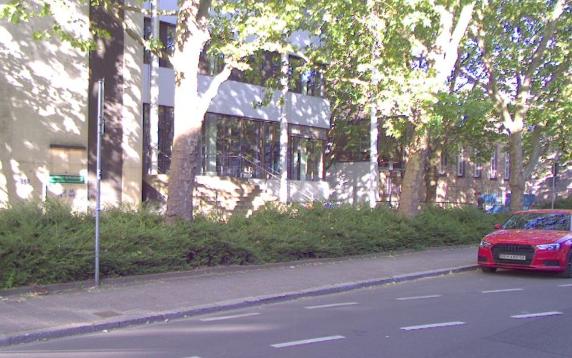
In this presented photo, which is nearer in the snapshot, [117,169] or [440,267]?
[440,267]

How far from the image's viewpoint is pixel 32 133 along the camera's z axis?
16267mm

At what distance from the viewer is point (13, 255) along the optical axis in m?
8.33

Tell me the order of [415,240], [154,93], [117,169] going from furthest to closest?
[154,93]
[117,169]
[415,240]

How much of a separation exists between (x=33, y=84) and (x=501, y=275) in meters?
13.2

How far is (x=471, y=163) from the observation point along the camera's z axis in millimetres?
57018

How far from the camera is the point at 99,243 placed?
29.6 ft

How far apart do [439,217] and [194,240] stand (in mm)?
10003

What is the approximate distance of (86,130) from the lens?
17.7 metres

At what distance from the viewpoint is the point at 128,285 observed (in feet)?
29.3

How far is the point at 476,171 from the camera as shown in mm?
57682

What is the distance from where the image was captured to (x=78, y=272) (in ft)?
28.9

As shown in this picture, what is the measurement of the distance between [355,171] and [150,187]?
26890 mm

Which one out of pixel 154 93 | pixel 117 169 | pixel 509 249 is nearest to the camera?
pixel 509 249

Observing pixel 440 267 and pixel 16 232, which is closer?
pixel 16 232

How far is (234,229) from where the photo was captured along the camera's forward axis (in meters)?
13.6

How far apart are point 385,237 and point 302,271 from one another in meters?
4.59

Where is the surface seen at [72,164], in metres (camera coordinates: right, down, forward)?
(-6.64, -0.45, 17.28)

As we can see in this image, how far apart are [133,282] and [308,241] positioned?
515cm

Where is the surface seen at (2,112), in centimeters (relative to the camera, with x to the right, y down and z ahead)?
(-808, -187, 1559)

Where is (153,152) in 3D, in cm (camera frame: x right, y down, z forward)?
(-485, -93, 2095)

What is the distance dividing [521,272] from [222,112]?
61.0 ft

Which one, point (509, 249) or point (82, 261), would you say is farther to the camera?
point (509, 249)
